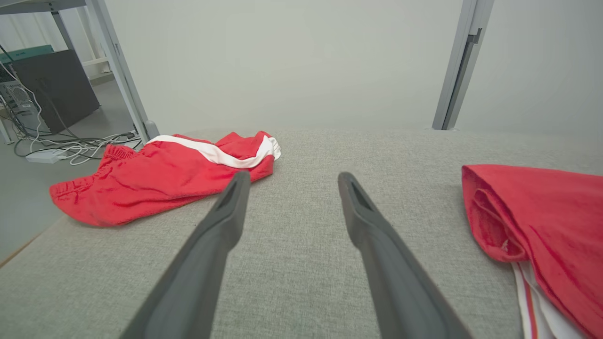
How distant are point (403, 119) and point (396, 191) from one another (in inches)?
19.59

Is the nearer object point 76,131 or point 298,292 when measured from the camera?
point 298,292

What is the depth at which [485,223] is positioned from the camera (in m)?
0.196

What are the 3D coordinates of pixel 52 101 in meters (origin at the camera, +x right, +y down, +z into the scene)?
(-1.564, -0.397, 1.359)

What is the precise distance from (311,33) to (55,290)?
66.1cm

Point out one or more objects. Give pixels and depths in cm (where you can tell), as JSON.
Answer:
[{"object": "jersey", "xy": [541, 212], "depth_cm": 17.8}, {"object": "red garment", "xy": [160, 174], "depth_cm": 26.6}, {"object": "desk leg", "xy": [62, 29]}]

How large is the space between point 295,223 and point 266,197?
5.1 centimetres

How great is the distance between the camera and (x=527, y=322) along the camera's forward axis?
13.9cm

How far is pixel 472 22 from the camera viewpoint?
1.733ft

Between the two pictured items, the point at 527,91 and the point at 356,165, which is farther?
the point at 527,91

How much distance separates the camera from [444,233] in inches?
7.94

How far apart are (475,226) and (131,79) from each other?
3.308ft

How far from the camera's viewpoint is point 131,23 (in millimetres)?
665

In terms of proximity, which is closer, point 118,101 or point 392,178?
point 392,178

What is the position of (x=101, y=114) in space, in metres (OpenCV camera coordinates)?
(-1.498, -0.376, 1.666)

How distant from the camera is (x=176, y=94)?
0.773 m

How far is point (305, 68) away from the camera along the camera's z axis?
65.0 centimetres

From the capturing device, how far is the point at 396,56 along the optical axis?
59.1 cm
